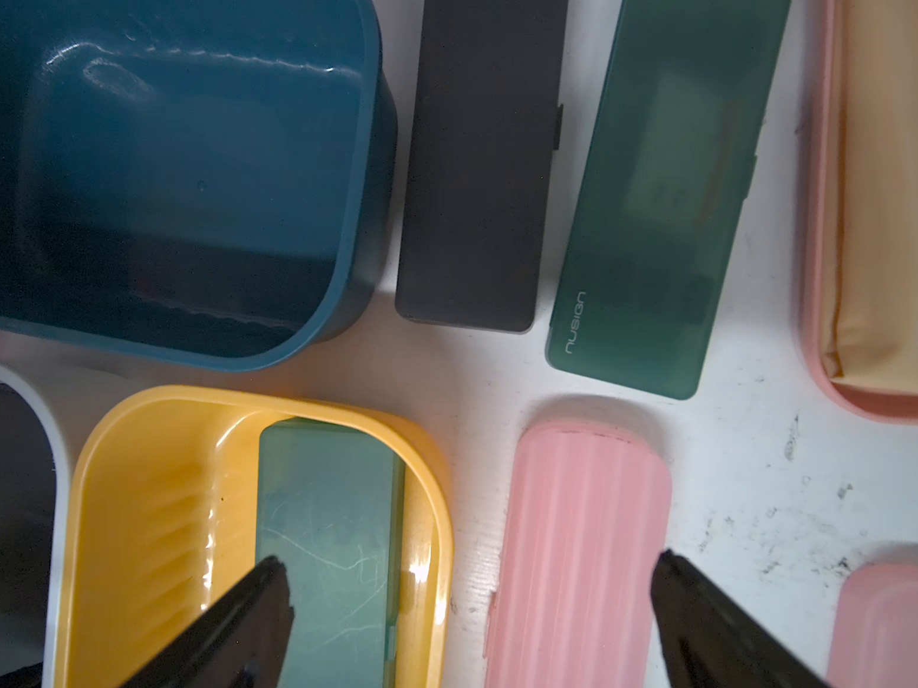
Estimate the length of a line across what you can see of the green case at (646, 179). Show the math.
Physical span ≈ 7.0 cm
Endpoints: (586, 166), (742, 201)
Span in the image = √((742 − 586)² + (201 − 166)²) = 160 px
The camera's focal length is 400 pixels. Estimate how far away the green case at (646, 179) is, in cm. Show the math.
Depth = focal length × physical span ÷ span in the image = 400 × 7.0 ÷ 160 = 17.5 cm
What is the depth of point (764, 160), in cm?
19.5
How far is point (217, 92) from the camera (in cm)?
22.0
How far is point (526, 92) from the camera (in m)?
0.18
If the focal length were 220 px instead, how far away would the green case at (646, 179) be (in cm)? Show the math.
Depth = focal length × physical span ÷ span in the image = 220 × 7.0 ÷ 160 = 9.6 cm
